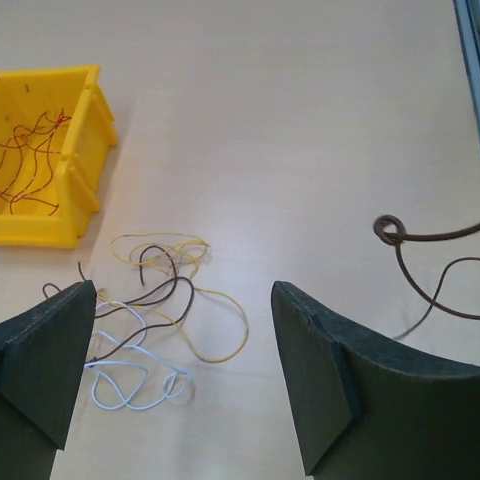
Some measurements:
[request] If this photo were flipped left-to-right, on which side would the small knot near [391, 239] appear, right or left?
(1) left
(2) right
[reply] 1
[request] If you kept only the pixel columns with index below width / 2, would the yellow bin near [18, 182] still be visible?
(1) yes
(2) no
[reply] 1
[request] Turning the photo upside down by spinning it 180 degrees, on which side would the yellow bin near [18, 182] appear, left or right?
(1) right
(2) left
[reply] 1
